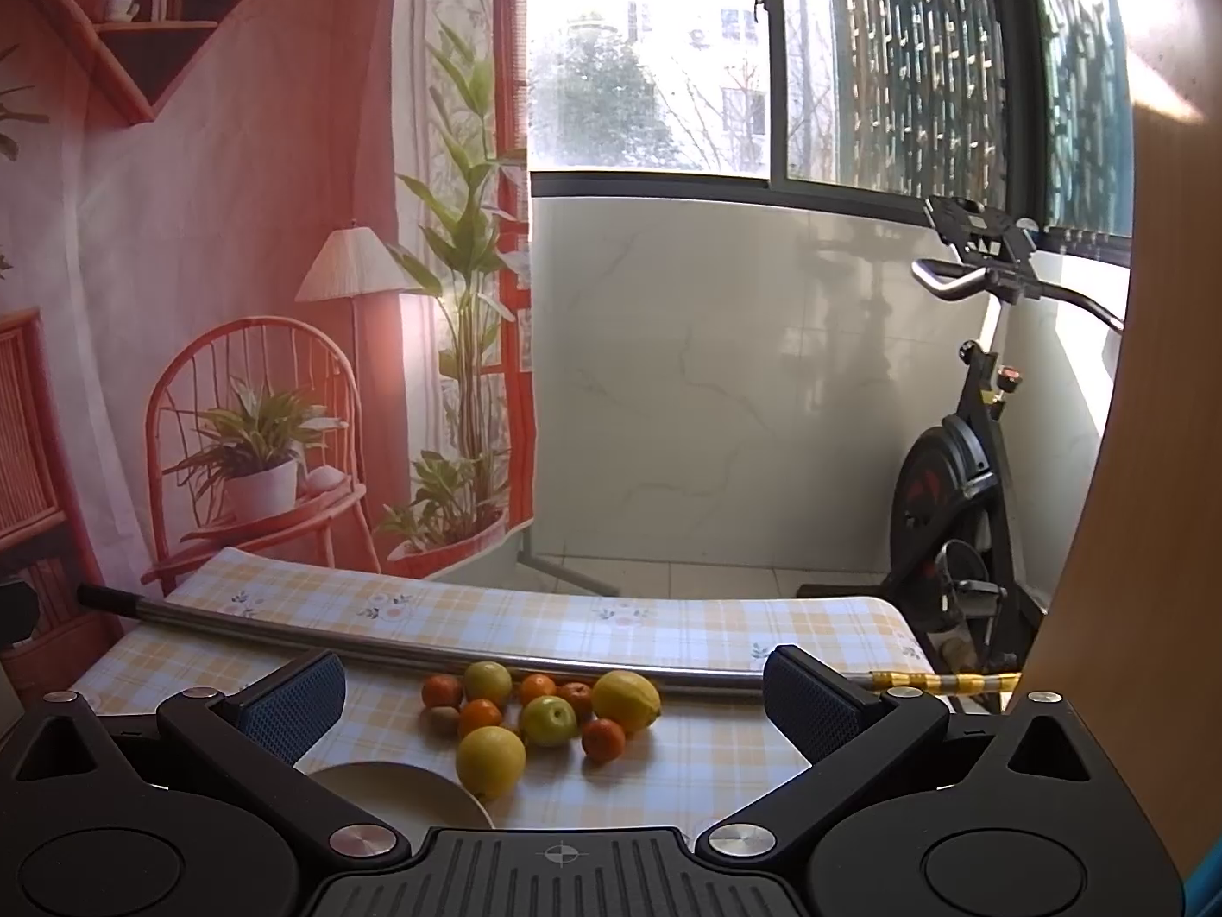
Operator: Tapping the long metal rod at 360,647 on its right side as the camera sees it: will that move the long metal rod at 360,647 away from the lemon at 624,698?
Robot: Yes.
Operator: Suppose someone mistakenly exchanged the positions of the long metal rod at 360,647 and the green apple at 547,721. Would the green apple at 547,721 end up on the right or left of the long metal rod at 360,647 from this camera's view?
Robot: Left.
